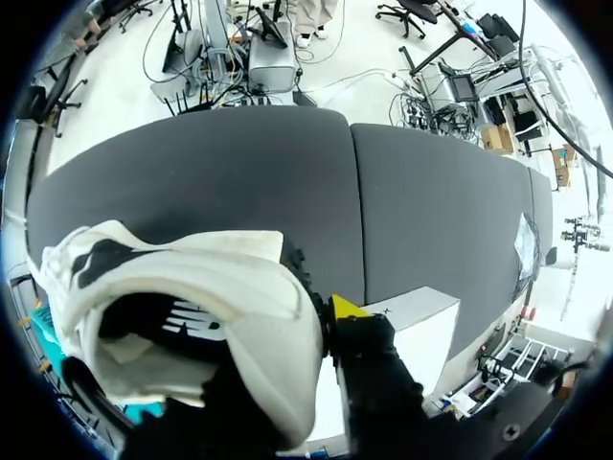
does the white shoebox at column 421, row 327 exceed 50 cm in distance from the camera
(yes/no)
no

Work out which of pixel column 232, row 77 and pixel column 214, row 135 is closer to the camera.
pixel column 214, row 135

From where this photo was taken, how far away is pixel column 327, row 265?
33.1 cm

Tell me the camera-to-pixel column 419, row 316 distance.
27.6 cm

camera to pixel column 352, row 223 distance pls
33.9 cm

